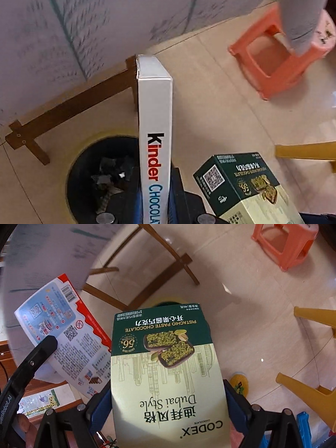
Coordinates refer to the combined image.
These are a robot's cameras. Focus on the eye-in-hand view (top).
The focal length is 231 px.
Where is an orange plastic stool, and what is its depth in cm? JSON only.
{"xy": [275, 59], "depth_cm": 82.0}
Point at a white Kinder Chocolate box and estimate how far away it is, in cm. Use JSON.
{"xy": [154, 126], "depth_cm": 8.5}
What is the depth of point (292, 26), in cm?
27.7
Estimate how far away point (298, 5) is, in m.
0.247
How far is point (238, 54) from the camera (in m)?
0.816
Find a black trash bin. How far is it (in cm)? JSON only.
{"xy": [98, 179], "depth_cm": 57.9}
